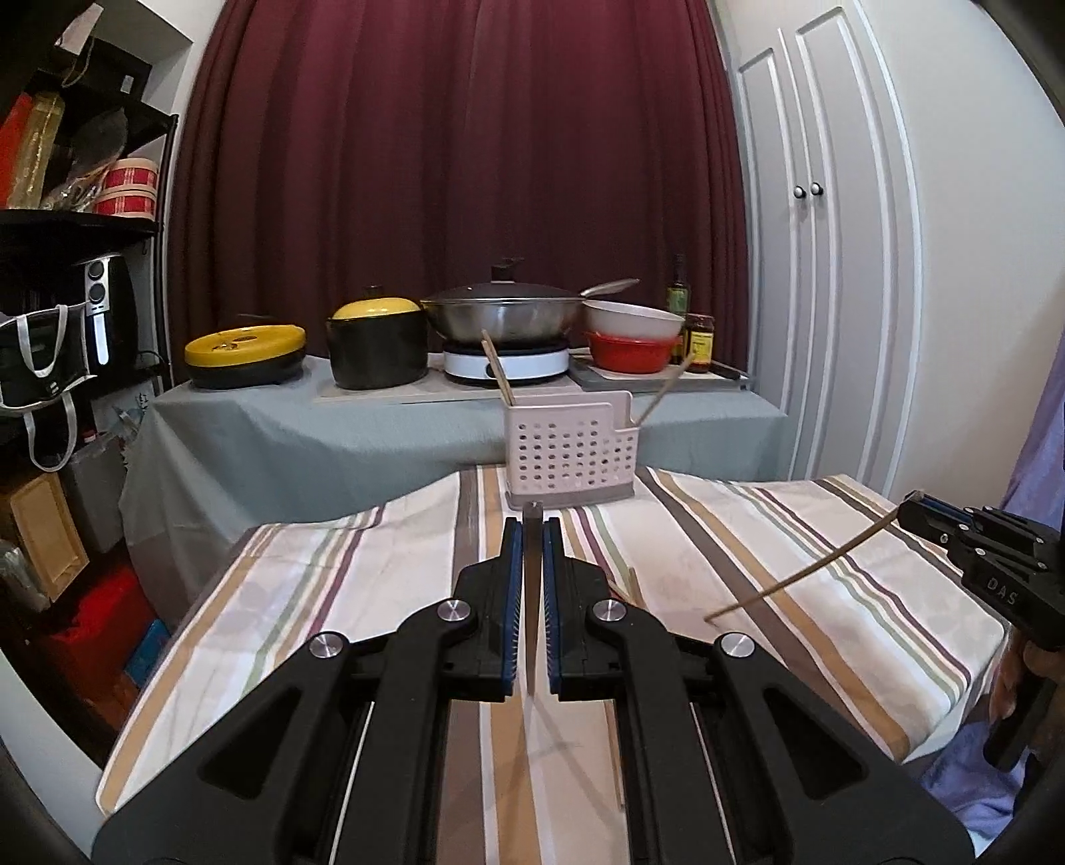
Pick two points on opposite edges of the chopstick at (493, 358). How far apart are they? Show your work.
Real size ≈ 10.3 cm
Edges: (482, 330), (512, 406)
Apparent size = √((512 − 482)² + (406 − 330)²) = 82 px
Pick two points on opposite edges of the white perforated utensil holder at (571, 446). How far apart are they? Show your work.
Real size ≈ 18.5 cm
Edges: (506, 452), (636, 447)
Apparent size = √((636 − 506)² + (452 − 447)²) = 130 px
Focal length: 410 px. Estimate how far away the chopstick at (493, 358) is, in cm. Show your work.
Distance from the camera = focal length × real size / apparent size = 410 × 10.3 / 82 = 51.5 cm
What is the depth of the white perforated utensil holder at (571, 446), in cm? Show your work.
Distance from the camera = focal length × real size / apparent size = 410 × 18.5 / 130 = 58.3 cm
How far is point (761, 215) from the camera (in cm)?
99.4
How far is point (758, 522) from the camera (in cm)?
50.3
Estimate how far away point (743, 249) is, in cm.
98.6
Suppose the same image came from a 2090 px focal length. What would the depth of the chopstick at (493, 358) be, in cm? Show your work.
Distance from the camera = focal length × real size / apparent size = 2090 × 10.3 / 82 = 262.5 cm
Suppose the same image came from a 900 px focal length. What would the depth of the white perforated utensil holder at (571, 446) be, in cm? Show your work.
Distance from the camera = focal length × real size / apparent size = 900 × 18.5 / 130 = 128.1 cm
